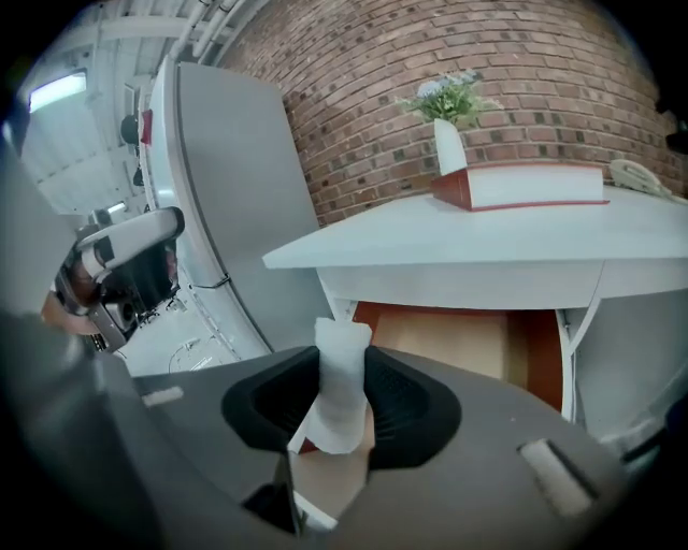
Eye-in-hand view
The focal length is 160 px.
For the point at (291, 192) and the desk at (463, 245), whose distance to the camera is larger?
The point at (291, 192).
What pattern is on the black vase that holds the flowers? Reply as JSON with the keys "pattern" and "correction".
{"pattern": null, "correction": "The vase holding the flowers is white, not black, and no pattern is visible on it."}
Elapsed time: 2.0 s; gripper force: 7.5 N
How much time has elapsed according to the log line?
2.0 s
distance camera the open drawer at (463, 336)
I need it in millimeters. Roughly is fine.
About 230 millimeters.
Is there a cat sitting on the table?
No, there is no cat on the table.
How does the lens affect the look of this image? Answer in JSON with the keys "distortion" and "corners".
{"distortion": "strong wide-angle curving", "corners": "dark"}
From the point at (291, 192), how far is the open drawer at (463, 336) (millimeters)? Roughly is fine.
About 746 millimeters.
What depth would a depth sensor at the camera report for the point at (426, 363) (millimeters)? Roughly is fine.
About 69 millimeters.
